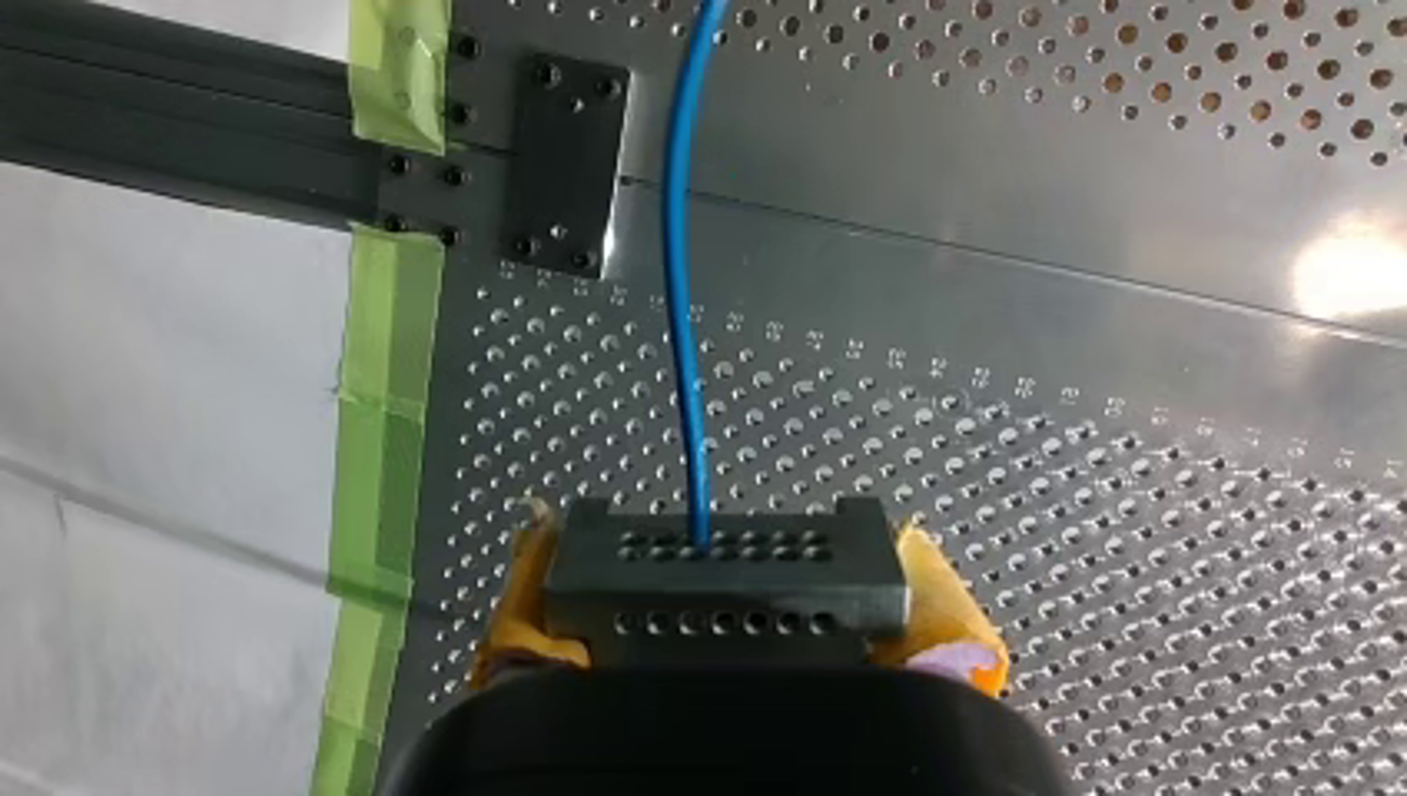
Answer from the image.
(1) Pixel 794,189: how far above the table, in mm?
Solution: 0 mm.
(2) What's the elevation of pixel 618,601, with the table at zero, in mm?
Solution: 377 mm.
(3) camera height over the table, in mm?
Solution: 473 mm.
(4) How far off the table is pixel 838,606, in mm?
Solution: 372 mm.
